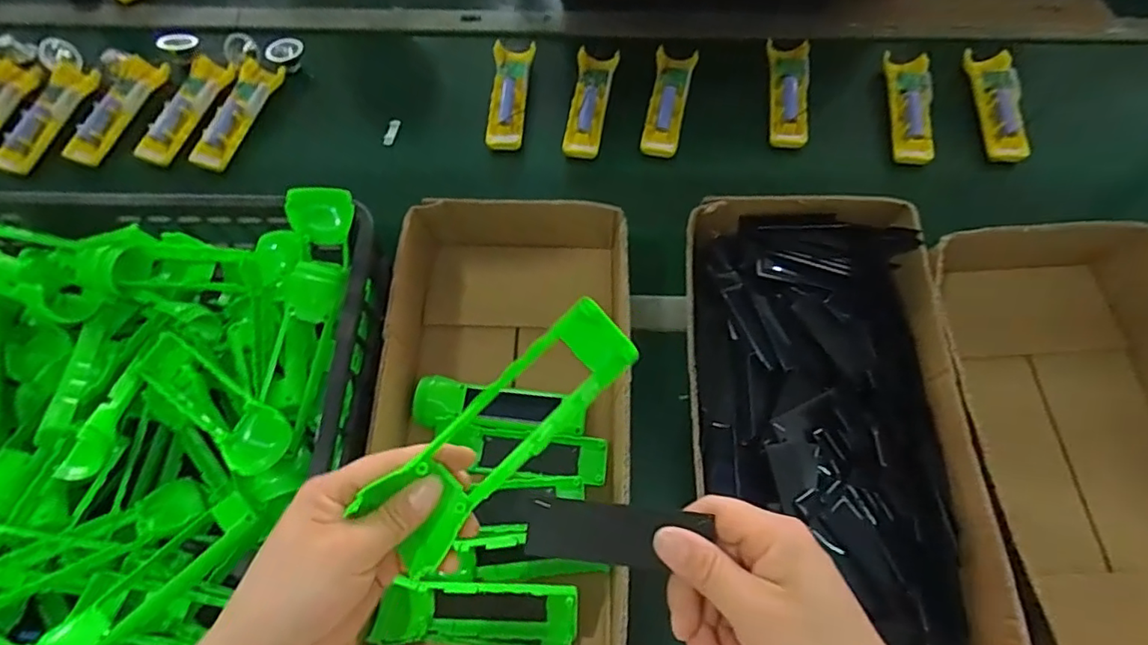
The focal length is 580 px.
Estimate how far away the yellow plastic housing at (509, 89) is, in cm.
75.2
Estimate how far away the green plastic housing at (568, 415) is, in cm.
30.5
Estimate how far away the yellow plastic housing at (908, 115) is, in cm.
73.5
